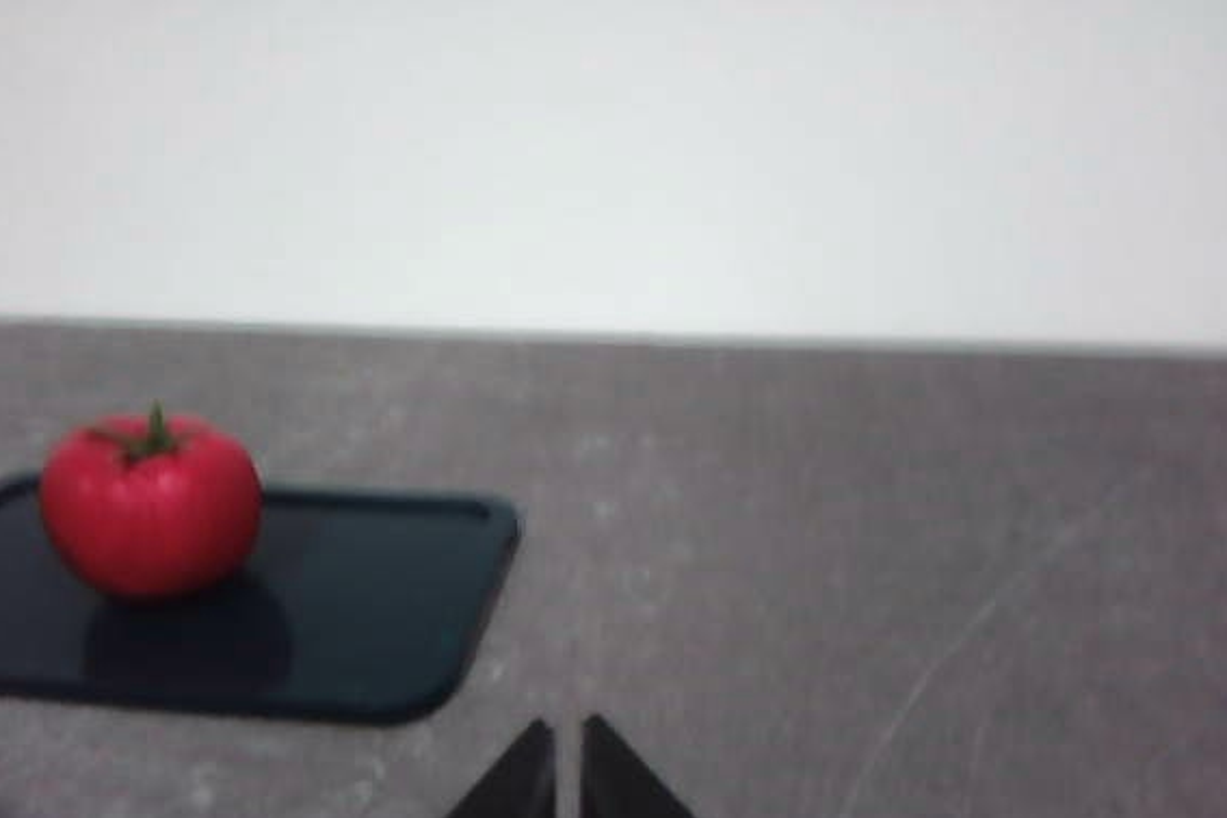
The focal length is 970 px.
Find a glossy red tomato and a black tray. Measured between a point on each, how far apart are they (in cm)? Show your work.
Glossy red tomato: at (148, 498), depth ≈ 36.5 cm
Black tray: at (355, 611), depth ≈ 39.1 cm
Offset in the image plane ≈ 8.4 cm
Depth offset = 39.1 - 36.5 = 2.6 cm
Distance = √(offset in the image plane² + depth offset²) = √(8.4² + 2.6²) = 8.8 cm
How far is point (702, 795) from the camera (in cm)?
30.6
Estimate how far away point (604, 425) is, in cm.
56.8
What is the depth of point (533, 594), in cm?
41.0
